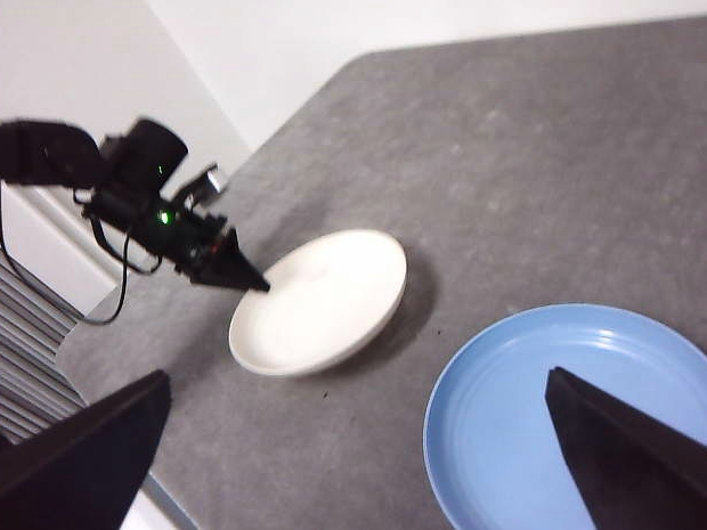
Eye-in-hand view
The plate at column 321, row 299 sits fifty-six centimetres from the camera.
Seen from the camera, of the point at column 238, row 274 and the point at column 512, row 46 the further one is the point at column 512, row 46.
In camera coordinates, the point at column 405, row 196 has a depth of sixty-four centimetres.
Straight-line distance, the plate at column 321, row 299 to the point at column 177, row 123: ninety-eight centimetres.
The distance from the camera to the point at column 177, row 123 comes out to one hundred thirty-five centimetres.
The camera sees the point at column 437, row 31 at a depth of eighty-eight centimetres.
